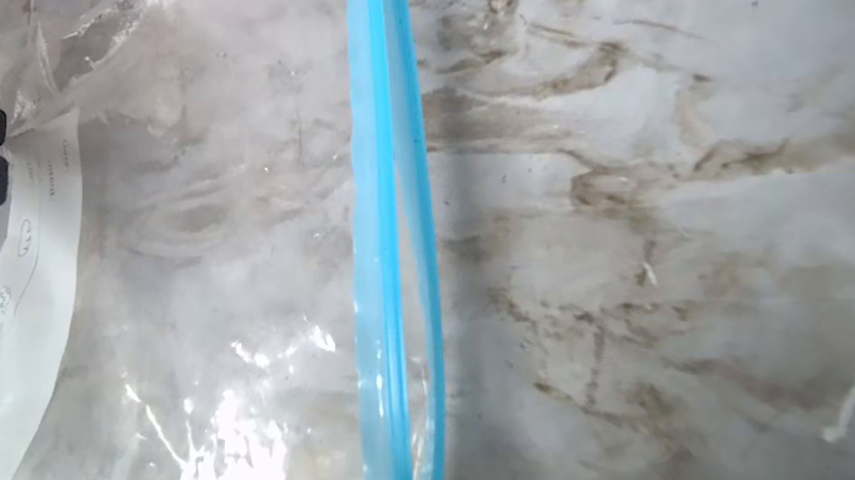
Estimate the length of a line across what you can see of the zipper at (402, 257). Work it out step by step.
True size ≈ 2.4 cm
Edge pixels: (355, 260), (437, 256)
Size in pixels = sqrt((437 - 355)^2 + (260 - 256)^2) = 82 px
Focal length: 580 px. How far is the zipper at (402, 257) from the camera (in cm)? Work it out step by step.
Distance = focal length * true size / size in pixels = 580 * 2.4 / 82 = 17.0 cm
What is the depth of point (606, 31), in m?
0.157
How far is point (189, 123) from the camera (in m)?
0.220
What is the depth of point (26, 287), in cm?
24.2
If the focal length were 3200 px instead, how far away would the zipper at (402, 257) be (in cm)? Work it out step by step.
Distance = focal length * true size / size in pixels = 3200 * 2.4 / 82 = 93.7 cm
